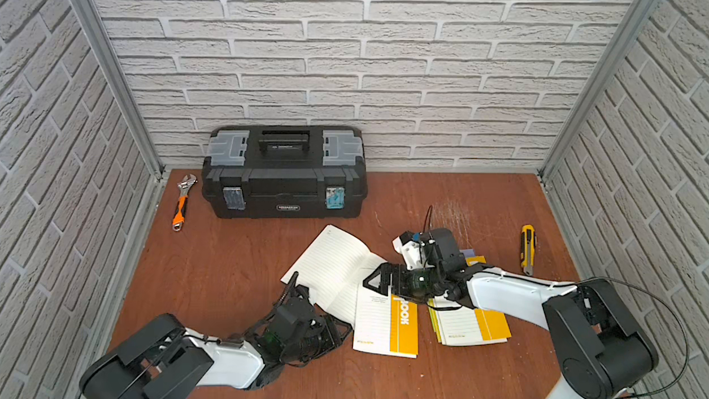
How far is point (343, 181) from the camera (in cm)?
98.7
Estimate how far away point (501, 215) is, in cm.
113.1
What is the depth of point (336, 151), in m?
1.02
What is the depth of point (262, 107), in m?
1.11
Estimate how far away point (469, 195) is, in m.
1.18
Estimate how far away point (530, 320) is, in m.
0.58
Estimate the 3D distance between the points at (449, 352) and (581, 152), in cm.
66.6
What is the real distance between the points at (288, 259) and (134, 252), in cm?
41.9
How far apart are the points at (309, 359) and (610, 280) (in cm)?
75.6
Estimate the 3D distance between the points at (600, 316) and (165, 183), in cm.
110.4
